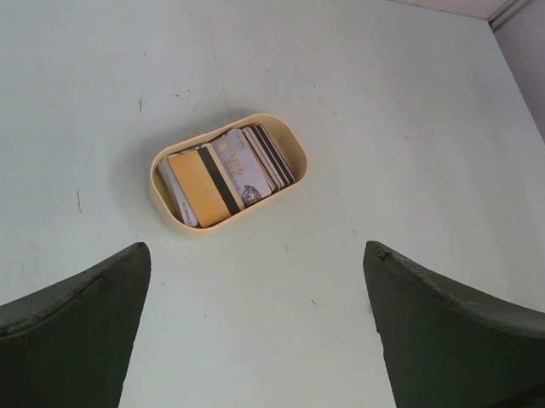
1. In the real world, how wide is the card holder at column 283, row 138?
10.7 centimeters
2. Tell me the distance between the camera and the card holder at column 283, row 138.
46.2 centimeters
